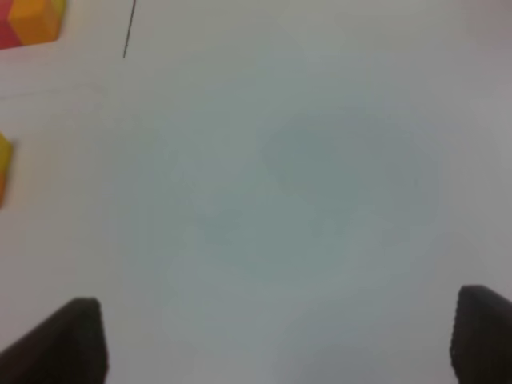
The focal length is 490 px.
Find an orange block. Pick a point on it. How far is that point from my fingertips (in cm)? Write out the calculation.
Where the fingertips would meet: pixel (267, 314), depth ≈ 12.0 cm
Orange block: pixel (34, 19), depth ≈ 54.5 cm
Ahead = object depth - fingertip depth = 54.5 - 12.0 = 42.5 cm
Right of the fingertips ≈ -24.9 cm
Down from the fingertips ≈ -22.2 cm
Distance = sqrt(ahead^2 + right^2 + down^2) = sqrt(42.5^2 + (-24.9)^2 + (-22.2)^2) = 54.0 cm
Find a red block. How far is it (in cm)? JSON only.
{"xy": [10, 40], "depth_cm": 56.5}
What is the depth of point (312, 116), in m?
0.472
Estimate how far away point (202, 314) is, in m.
0.368
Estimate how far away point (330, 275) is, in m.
0.375
